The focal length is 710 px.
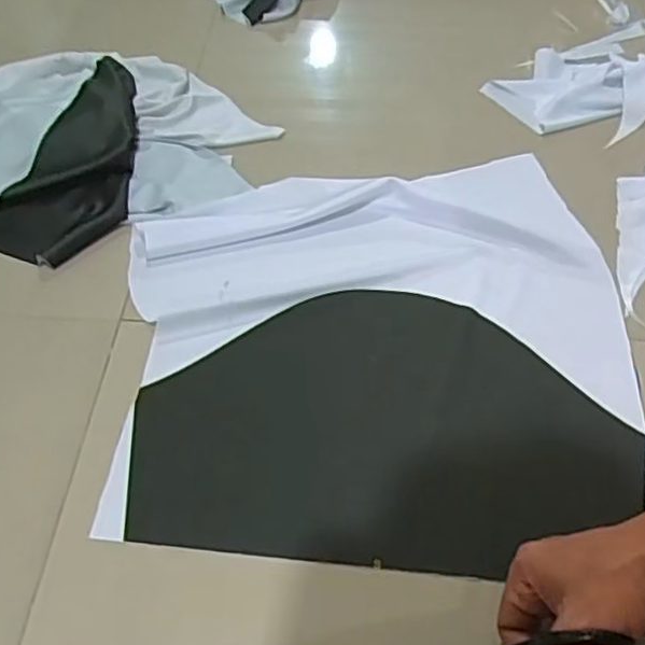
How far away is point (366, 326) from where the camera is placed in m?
0.63

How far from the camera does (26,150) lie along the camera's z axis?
0.70 metres

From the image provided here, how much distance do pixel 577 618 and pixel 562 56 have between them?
703mm

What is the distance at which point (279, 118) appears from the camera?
41.42 inches

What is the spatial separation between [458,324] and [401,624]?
0.26 m

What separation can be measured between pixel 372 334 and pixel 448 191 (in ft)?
0.61

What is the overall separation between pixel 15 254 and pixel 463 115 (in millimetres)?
672

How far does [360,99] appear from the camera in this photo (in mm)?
1017

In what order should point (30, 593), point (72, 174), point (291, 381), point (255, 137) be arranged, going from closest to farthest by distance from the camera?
point (30, 593) < point (291, 381) < point (72, 174) < point (255, 137)

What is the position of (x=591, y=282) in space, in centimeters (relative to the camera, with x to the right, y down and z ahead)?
(24.3, -3.6, 63.1)

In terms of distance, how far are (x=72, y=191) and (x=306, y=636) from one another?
467 mm

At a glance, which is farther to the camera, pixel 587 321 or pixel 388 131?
pixel 388 131

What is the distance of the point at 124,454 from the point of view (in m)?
0.55

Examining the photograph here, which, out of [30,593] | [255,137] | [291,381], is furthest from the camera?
[255,137]

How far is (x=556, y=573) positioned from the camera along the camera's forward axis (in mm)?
413

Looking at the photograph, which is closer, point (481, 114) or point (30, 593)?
point (30, 593)

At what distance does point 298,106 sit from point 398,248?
0.44 m

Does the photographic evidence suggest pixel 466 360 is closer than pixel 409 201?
Yes

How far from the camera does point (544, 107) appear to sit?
31.86 inches

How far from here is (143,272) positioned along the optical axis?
651mm

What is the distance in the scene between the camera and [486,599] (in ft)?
1.56

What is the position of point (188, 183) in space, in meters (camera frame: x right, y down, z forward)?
(-0.134, -0.140, 0.708)

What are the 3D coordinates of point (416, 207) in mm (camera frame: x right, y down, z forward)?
(93, -115, 695)
